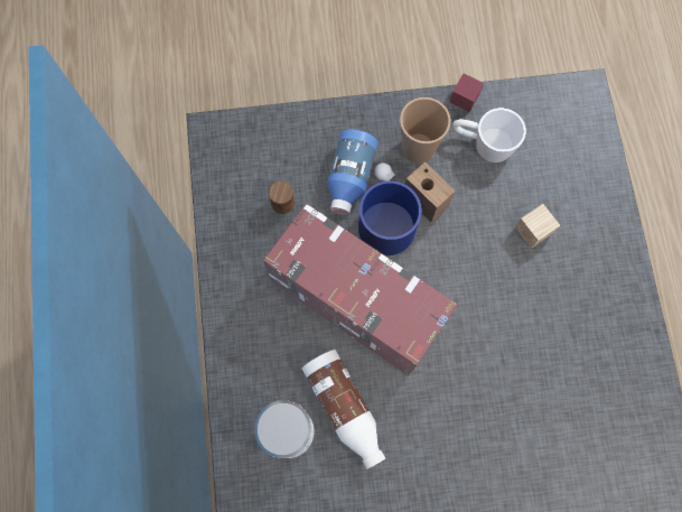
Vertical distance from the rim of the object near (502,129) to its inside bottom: 0.053 meters
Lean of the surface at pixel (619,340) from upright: 90 deg
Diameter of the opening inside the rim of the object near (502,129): 0.067 meters
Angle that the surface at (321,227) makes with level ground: 0 deg
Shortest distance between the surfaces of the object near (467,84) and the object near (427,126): 0.067 meters
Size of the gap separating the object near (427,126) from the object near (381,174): 0.033 meters
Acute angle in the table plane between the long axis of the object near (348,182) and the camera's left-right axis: 76 deg
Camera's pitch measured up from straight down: 16 deg
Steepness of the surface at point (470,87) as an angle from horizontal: 0 deg
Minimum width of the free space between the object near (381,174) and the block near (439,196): 0.011 meters
